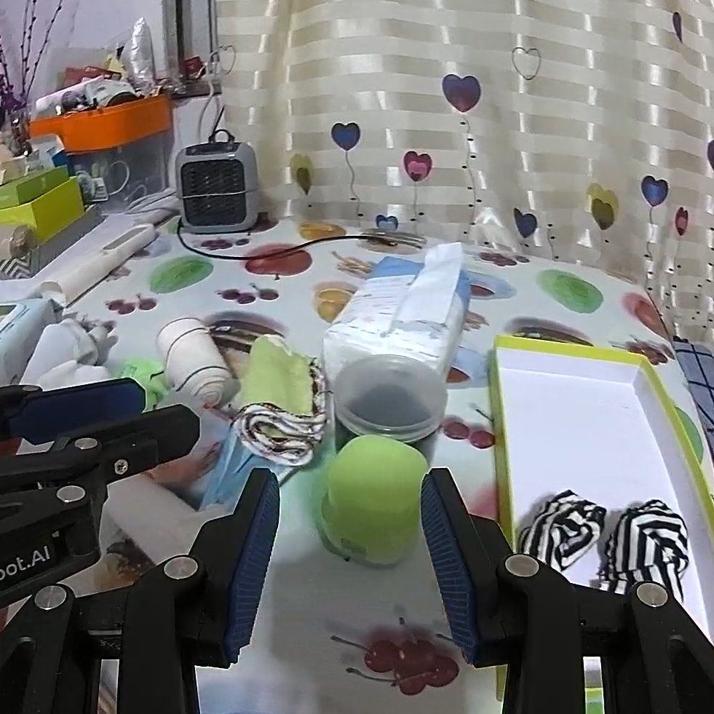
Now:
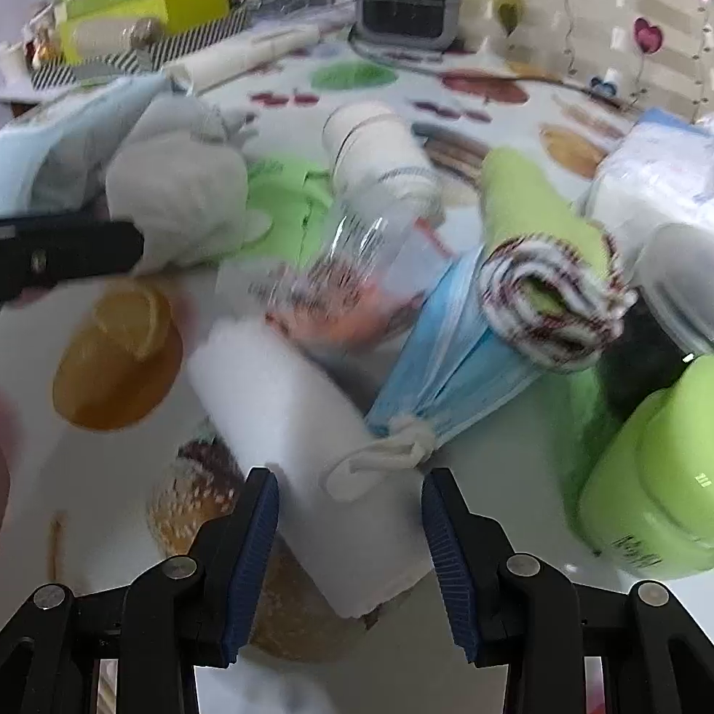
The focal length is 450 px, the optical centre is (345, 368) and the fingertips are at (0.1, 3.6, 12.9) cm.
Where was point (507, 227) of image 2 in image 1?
[244, 399]
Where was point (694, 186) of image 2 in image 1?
[380, 327]
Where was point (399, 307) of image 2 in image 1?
[207, 453]
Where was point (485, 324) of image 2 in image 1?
[248, 451]
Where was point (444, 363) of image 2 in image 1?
[226, 475]
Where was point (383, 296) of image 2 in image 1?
[197, 449]
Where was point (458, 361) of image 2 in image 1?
[234, 472]
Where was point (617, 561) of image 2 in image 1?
[357, 560]
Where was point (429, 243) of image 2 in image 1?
[214, 415]
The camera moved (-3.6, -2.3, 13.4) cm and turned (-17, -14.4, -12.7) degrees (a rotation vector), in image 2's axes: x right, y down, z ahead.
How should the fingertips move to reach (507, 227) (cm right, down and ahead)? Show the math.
Match in image 1: (244, 399)
Lens distortion: too large to triangulate
Depth by eye ~ 12.3 cm
Right of the camera ~ 4.8 cm
Down from the camera ~ -4.2 cm
From the fingertips = (right, down, depth) - fingertips = (4.8, -4.2, 12.3) - (0.1, 3.6, 12.9) = (4.7, -7.8, -0.6) cm
Would the fingertips close on that exact spot? no
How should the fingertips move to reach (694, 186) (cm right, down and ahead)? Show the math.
Match in image 1: (380, 327)
Lens distortion: too large to triangulate
Depth by eye ~ 13.6 cm
Right of the camera ~ 14.9 cm
Down from the camera ~ -7.8 cm
From the fingertips = (right, down, depth) - fingertips = (14.9, -7.8, 13.6) - (0.1, 3.6, 12.9) = (14.8, -11.4, 0.7) cm
Would the fingertips close on that exact spot? no
